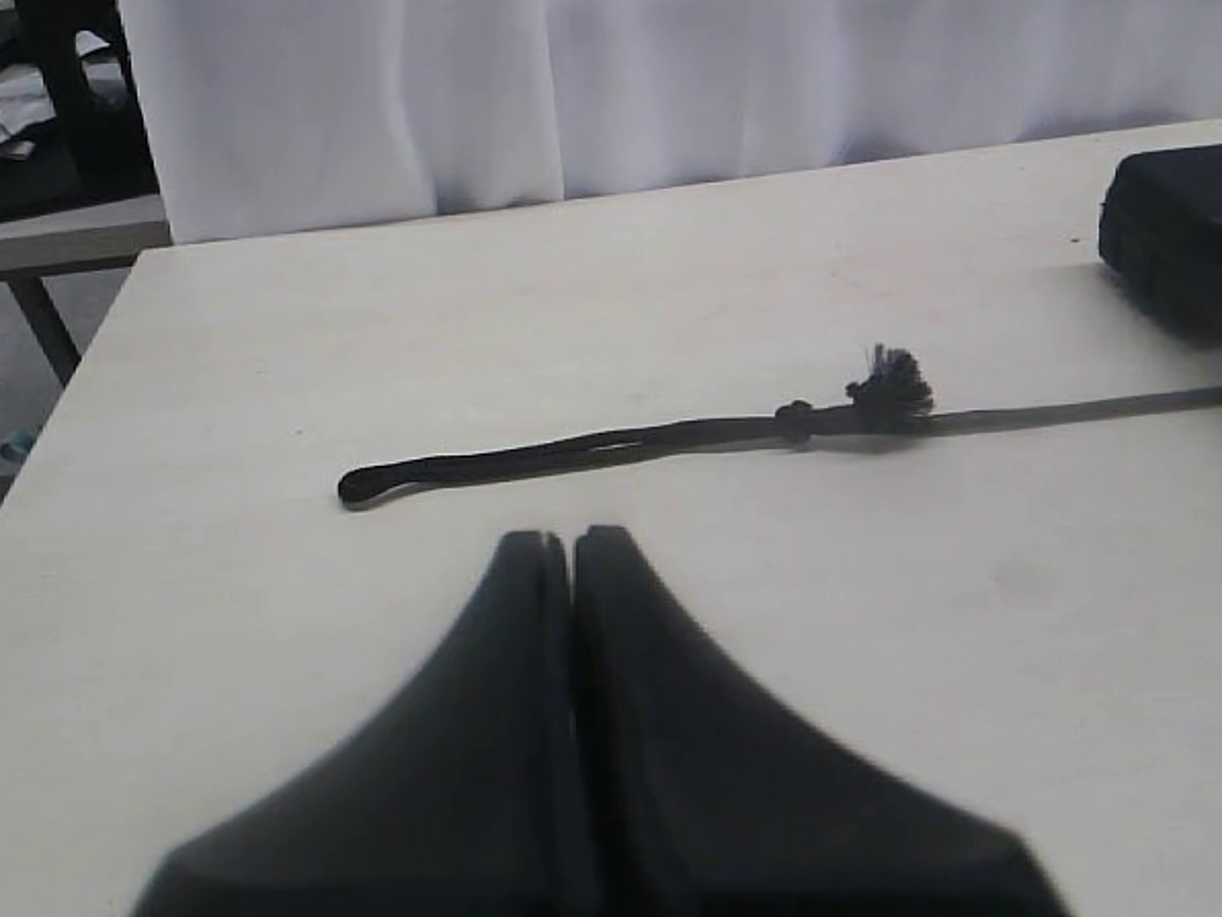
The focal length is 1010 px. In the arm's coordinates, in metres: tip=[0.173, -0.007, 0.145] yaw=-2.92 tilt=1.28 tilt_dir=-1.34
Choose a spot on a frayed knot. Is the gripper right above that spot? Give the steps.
Frayed knot: at (890, 384)
Spot straight below the gripper: below the picture
Offset right in the picture ≈ 0.138 m
Offset up in the picture ≈ 0.285 m
Picture right, in the arm's axes = (cos(yaw), sin(yaw)) = (cos(-2.92), sin(-2.92)) = (-0.976, -0.220)
Picture up, in the arm's axes = (-sin(yaw), cos(yaw)) = (0.220, -0.976)
Move = offset right × picture right + offset up × picture up = 0.138 × (-0.976, -0.220) + 0.285 × (0.220, -0.976) = (-0.072, -0.309) m
Target = tip + move = (0.173, -0.007) + (-0.072, -0.309) = (0.101, -0.316) m
Distance to move = √((-0.072)² + (-0.309)²) = 0.317 m
Lined up (within 0.02 m)? 0.317 ≥ 0.02, so no
